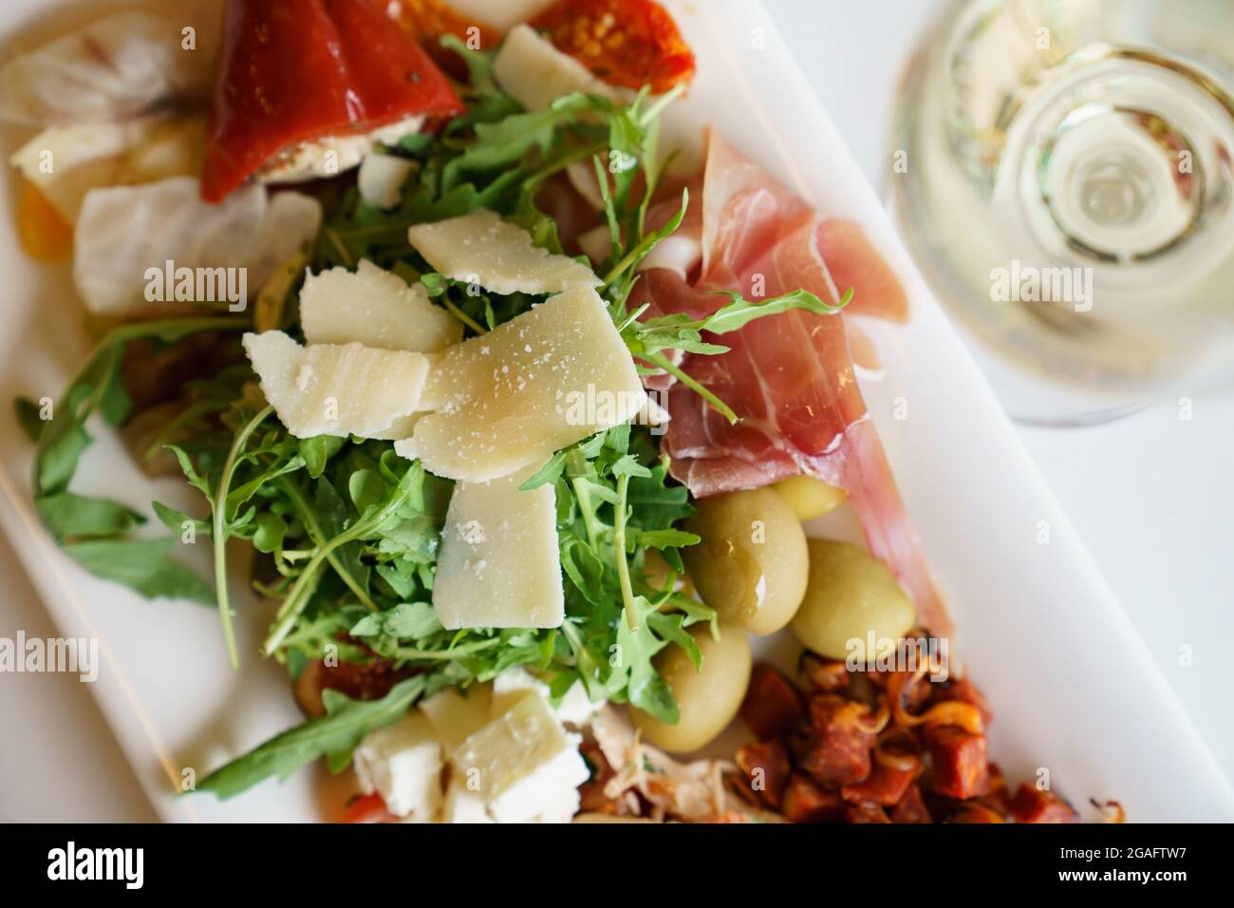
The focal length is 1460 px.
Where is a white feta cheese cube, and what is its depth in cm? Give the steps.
Position in the image: (525, 764)
Edges: (476, 731), (576, 796)
Size in pixels = sqrt((576 - 476)^2 + (796 - 731)^2) = 119 px
Actual size: about 2.3 cm
Depth = focal length * actual size / size in pixels = 1460 * 2.3 / 119 = 28.2 cm
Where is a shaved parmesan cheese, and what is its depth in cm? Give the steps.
Position in the image: (526, 390)
Edges: (402, 455), (620, 339)
Size in pixels = sqrt((620 - 402)^2 + (455 - 339)^2) = 247 px
Actual size: about 4.2 cm
Depth = focal length * actual size / size in pixels = 1460 * 4.2 / 247 = 24.8 cm
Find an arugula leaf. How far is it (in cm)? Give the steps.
Position in the image: (315, 740)
Edges: (196, 789), (423, 686)
Size in pixels = sqrt((423 - 196)^2 + (789 - 686)^2) = 249 px
Actual size: about 4.8 cm
Depth = focal length * actual size / size in pixels = 1460 * 4.8 / 249 = 28.1 cm
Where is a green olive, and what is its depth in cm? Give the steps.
Position in the image: (748, 558)
Edges: (728, 493), (773, 633)
Size in pixels = sqrt((773 - 728)^2 + (633 - 493)^2) = 147 px
Actual size: about 2.8 cm
Depth = focal length * actual size / size in pixels = 1460 * 2.8 / 147 = 27.8 cm
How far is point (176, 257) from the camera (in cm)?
28.8
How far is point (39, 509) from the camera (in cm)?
27.8
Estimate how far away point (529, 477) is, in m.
0.252
